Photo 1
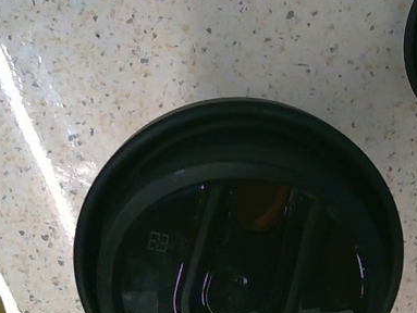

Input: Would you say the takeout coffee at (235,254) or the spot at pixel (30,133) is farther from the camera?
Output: The spot at pixel (30,133).
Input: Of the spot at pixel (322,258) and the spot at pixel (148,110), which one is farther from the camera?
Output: The spot at pixel (148,110).
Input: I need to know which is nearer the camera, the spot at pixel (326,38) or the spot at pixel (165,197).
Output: The spot at pixel (165,197).
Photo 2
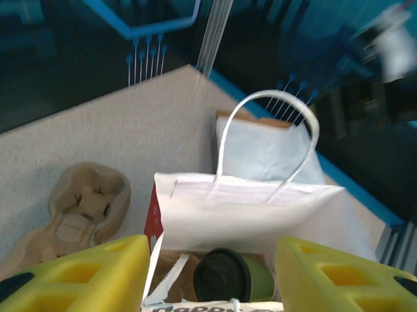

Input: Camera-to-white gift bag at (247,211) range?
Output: 313 mm.
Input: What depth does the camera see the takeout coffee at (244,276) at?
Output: 320 mm.
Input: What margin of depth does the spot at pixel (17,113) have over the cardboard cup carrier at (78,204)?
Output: 96 mm.
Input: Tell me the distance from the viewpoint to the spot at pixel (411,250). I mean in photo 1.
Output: 232 mm.
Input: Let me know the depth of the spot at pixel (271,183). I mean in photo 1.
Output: 96 mm.
